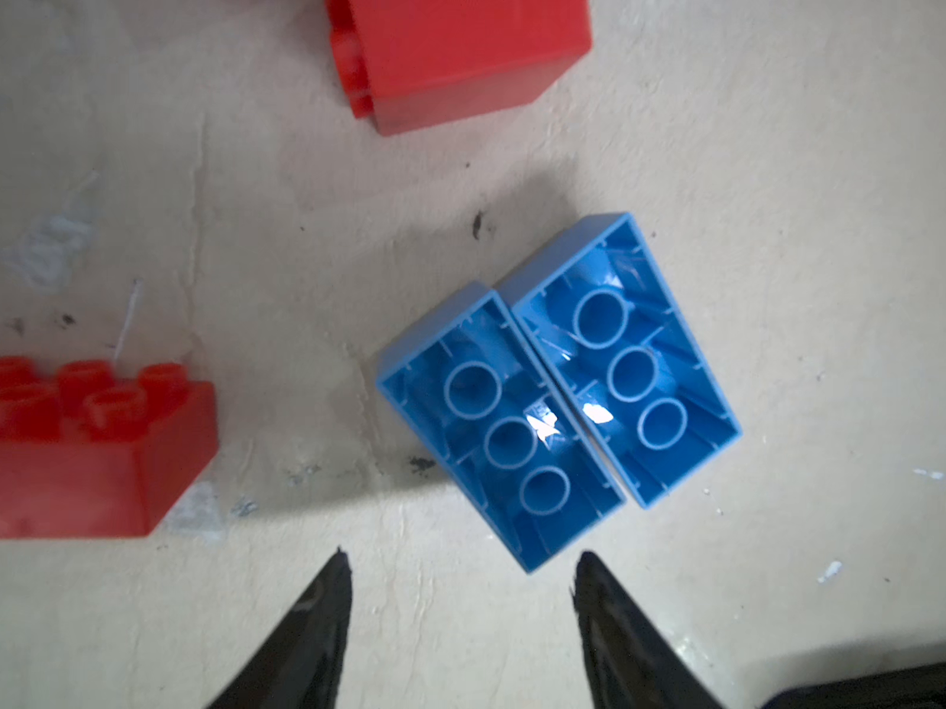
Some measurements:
**To tow the red lego at (77,454) further from the centre of the photo, which side of it should the rope be tied to, left or right? Format: JSON**
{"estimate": "left"}

**In a horizontally flipped copy of this image, which side of the blue lego at (589,299) would the red lego at (77,454) be on, right or left? Format: JSON**
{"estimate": "right"}

